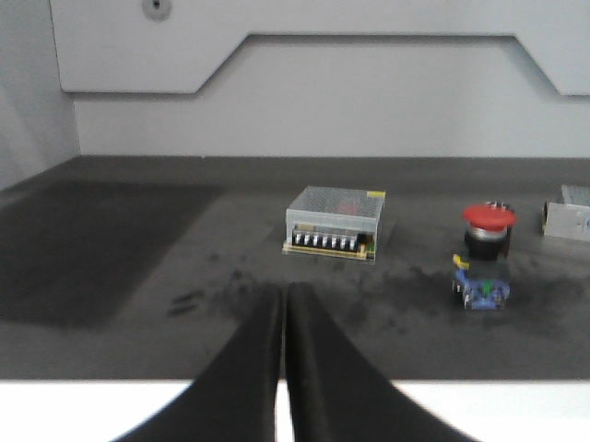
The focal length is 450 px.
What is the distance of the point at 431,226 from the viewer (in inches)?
21.92

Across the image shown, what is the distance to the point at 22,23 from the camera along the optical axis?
0.76m

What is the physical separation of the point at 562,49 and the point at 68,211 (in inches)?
36.18

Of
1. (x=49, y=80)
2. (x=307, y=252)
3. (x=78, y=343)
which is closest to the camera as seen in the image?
(x=78, y=343)

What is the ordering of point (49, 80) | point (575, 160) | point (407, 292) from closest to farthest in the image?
point (407, 292), point (49, 80), point (575, 160)

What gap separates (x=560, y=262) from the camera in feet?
1.50

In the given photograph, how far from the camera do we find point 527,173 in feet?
2.70

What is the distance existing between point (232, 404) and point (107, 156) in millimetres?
968

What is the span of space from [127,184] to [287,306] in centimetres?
68.4

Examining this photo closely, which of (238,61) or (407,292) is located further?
(238,61)

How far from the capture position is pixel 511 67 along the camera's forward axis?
0.92m

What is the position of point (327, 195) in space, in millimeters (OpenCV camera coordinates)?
(54, -8, 543)

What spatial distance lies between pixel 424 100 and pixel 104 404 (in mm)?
857

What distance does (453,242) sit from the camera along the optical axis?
509mm

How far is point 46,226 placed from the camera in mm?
554

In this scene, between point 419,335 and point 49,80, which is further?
point 49,80

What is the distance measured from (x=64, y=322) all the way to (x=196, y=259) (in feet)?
0.46

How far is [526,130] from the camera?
962mm

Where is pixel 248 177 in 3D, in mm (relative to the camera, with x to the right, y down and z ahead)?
(-60, -44, 790)

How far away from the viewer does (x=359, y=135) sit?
37.79 inches

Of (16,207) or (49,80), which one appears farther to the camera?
(49,80)

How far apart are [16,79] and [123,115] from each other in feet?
0.72

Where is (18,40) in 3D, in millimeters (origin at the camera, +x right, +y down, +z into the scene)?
(-431, -265, 755)
